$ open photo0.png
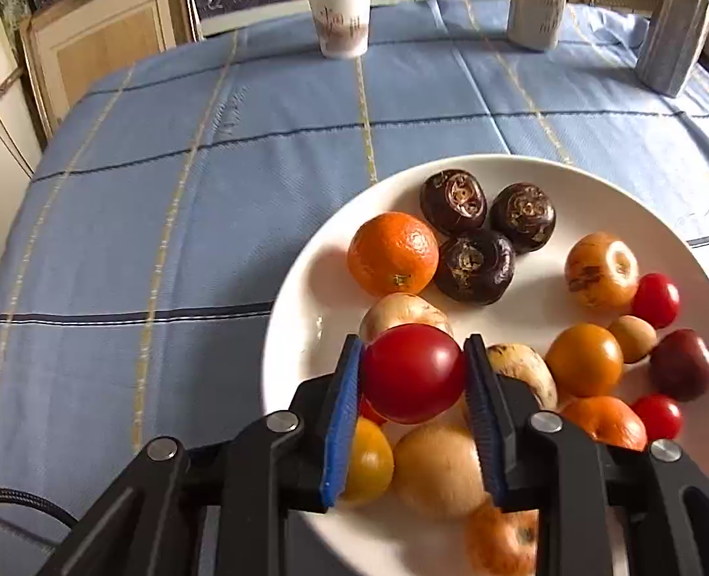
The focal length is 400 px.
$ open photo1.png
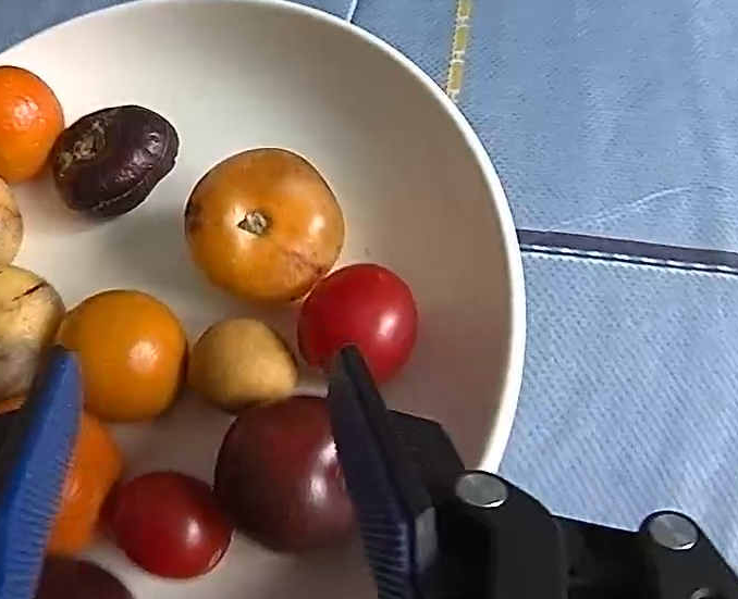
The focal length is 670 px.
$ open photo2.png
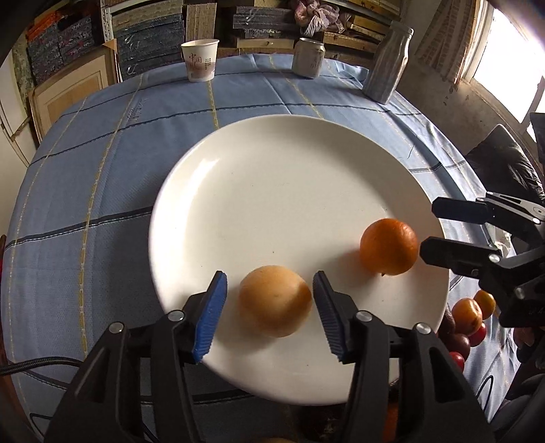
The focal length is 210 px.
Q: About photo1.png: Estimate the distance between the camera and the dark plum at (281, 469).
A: 150 millimeters
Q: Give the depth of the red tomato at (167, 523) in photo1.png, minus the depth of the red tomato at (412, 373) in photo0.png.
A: 47 millimeters
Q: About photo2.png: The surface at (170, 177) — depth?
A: 146 millimeters
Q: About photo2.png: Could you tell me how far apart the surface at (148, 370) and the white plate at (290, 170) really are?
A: 218 millimeters
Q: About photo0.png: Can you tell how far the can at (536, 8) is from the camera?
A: 330 millimeters
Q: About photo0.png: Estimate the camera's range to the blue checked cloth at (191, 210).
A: 289 millimeters
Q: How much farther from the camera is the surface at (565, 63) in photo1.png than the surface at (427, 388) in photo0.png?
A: 137 millimeters
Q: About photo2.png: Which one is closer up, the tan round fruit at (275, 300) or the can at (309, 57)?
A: The tan round fruit
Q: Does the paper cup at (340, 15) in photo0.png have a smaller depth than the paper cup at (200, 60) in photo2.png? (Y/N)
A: N
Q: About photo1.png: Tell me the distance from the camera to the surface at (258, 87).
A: 234 millimeters
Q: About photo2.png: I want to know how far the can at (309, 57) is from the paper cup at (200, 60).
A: 221 millimeters
